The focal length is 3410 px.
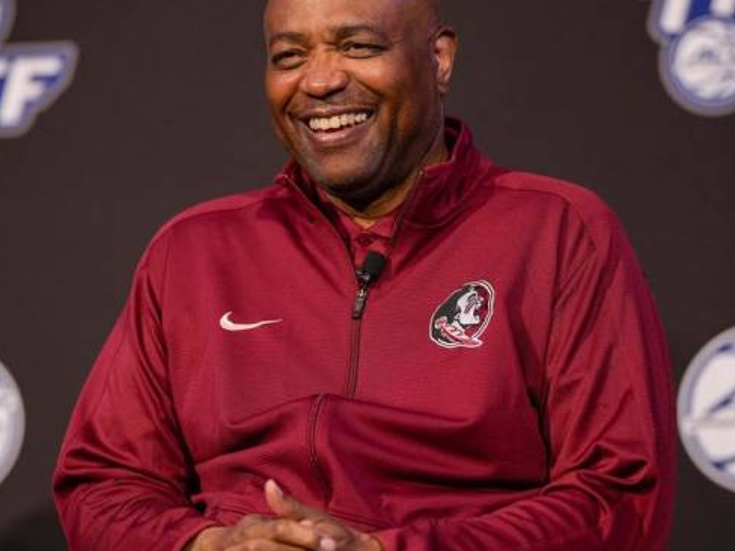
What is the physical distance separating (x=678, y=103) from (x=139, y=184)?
1.33 metres

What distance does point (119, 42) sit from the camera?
25.7ft

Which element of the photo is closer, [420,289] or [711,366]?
[420,289]

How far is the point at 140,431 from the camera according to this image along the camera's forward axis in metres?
5.28

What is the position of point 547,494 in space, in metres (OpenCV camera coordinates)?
(0.25, 0.31, 4.76)

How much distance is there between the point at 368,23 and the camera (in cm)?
530

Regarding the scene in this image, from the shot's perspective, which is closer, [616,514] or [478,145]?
[616,514]

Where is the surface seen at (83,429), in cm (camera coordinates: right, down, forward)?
(-44, 24, 533)

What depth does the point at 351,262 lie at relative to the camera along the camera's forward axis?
528 cm

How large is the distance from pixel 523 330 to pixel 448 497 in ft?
0.97

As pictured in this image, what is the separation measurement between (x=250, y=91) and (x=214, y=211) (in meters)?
2.09

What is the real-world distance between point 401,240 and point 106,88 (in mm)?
2658

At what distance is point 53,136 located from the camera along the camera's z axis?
787 centimetres

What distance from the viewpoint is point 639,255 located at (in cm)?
710

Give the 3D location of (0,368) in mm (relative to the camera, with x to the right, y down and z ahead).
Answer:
(-834, 211, 7758)

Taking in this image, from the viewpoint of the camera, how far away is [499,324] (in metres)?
4.96

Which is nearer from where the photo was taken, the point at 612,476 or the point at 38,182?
the point at 612,476

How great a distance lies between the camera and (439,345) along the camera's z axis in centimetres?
499

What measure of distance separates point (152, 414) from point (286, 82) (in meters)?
0.57

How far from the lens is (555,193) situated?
5.27m

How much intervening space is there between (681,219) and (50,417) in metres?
1.56
